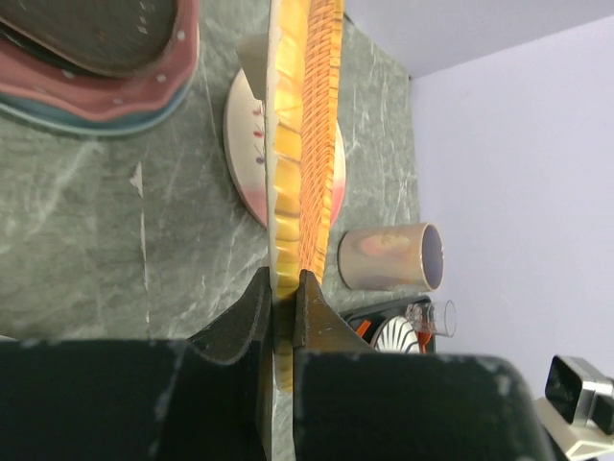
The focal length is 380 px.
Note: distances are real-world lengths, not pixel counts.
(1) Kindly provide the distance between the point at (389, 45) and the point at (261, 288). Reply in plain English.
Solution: About 690 millimetres apart.
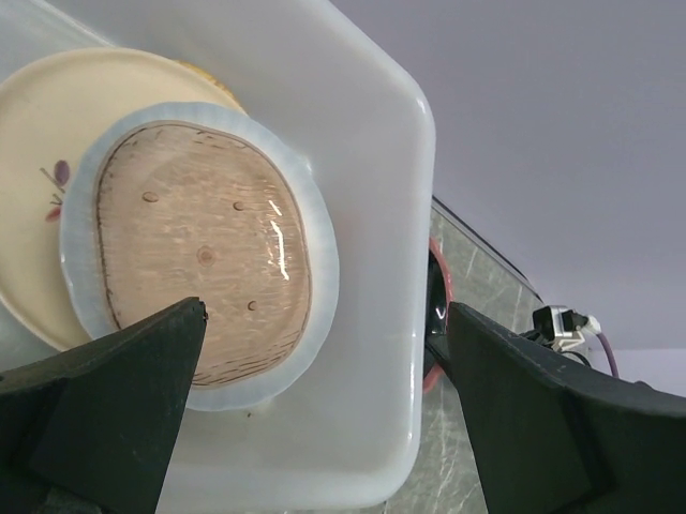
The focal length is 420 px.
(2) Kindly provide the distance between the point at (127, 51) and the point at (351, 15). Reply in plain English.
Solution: About 179 millimetres apart.
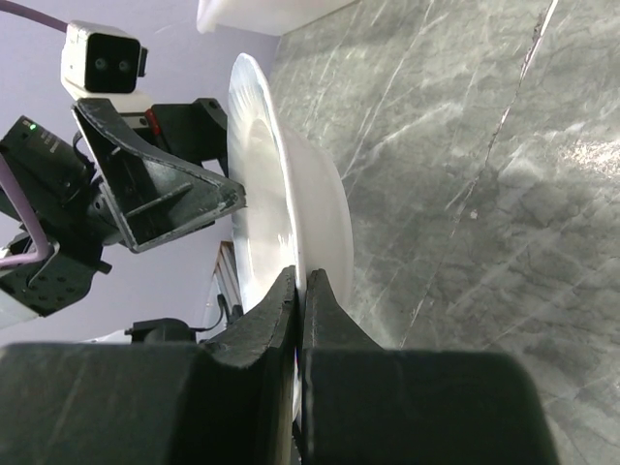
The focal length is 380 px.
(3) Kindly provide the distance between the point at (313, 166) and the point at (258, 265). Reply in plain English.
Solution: About 118 millimetres apart.
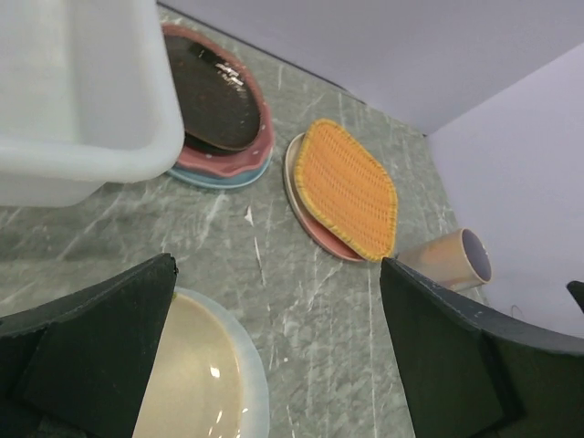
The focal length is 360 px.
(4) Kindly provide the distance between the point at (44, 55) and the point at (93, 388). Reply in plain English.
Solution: About 349 millimetres apart.
